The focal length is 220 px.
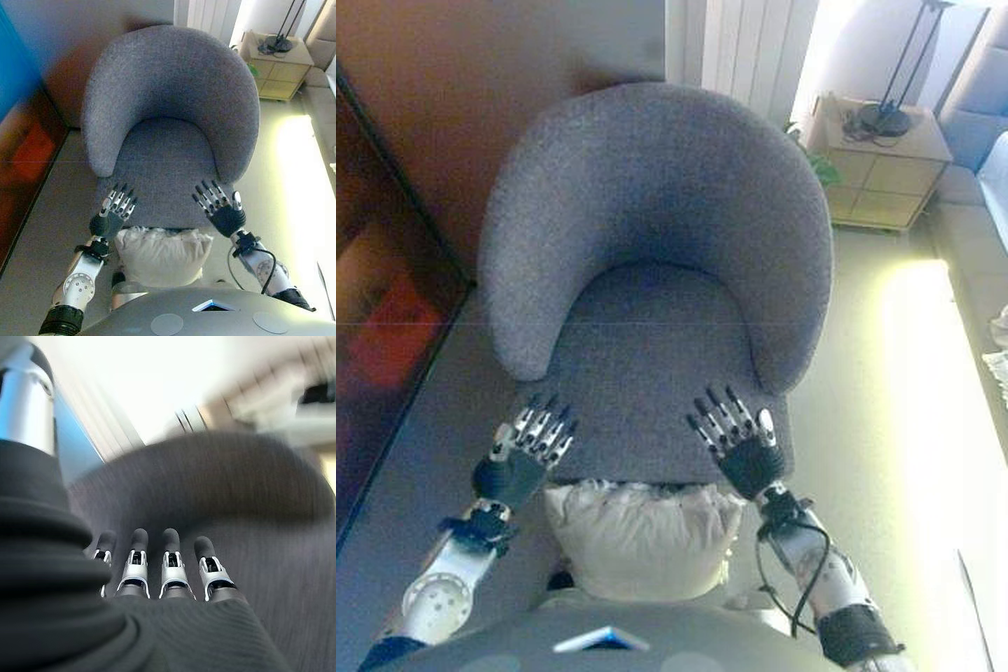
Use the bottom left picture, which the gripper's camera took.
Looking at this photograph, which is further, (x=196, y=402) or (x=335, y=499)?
(x=196, y=402)

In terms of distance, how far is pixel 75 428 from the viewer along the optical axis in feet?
2.601

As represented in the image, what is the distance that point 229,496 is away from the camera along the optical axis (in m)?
0.709

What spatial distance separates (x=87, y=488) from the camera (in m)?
0.734

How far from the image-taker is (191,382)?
1.849 m

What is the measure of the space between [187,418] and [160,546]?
142.9 cm

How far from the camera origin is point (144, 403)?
67.65 inches

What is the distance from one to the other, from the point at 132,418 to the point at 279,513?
4.646ft

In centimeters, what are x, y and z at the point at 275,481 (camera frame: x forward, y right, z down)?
(58.2, 26.6, -5.7)

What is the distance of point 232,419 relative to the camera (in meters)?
2.060

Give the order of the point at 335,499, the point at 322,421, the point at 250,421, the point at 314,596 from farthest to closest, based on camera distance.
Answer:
1. the point at 250,421
2. the point at 322,421
3. the point at 335,499
4. the point at 314,596

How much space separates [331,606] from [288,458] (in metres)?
0.317

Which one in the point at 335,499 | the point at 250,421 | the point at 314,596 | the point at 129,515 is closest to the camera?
the point at 314,596

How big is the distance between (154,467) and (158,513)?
0.552 feet

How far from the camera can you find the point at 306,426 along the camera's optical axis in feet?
4.984

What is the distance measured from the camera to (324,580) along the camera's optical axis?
39.7 centimetres

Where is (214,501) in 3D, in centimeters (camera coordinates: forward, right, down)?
(75.6, 15.3, -1.2)

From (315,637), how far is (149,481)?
0.588 metres

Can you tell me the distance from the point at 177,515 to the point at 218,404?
155.8 cm

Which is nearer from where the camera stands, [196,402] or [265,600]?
[265,600]

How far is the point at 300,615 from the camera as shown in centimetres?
36.6

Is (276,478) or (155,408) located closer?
(276,478)

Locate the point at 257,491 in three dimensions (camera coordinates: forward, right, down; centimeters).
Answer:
(63.2, 24.3, -3.5)
